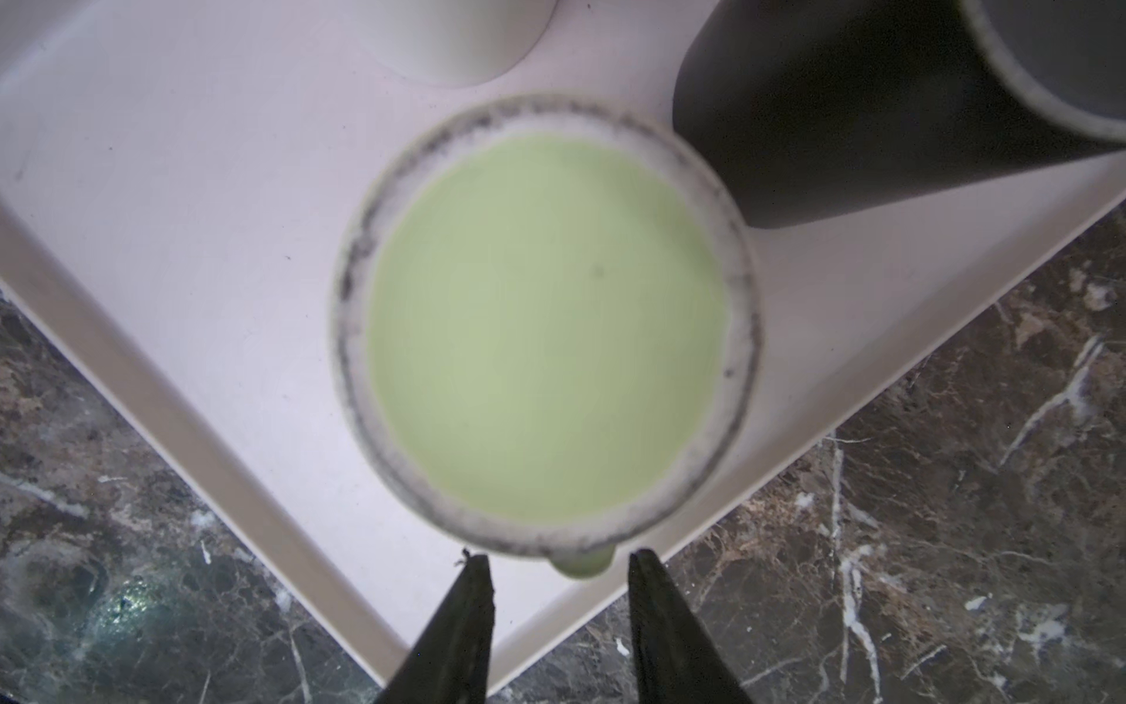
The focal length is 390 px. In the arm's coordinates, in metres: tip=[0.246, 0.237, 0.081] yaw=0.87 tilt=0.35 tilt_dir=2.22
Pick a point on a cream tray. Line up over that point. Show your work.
Cream tray: at (182, 182)
Spot straight below the gripper: (545, 456)
Error right in the picture ≈ -0.124 m
Error up in the picture ≈ 0.098 m
Picture right, in the arm's axes = (cos(yaw), sin(yaw)) = (cos(0.87), sin(0.87)) = (0.645, 0.764)
Picture up, in the arm's axes = (-sin(yaw), cos(yaw)) = (-0.764, 0.645)
Move = error right × picture right + error up × picture up = -0.124 × (0.645, 0.764) + 0.098 × (-0.764, 0.645) = (-0.155, -0.032) m
New position = tip + move = (0.246, 0.237) + (-0.155, -0.032) = (0.091, 0.205) m
Length of the move = √((-0.155)² + (-0.032)²) = 0.158 m
Lined up before the move (within 0.02 m)? 0.158 ≥ 0.02, so no
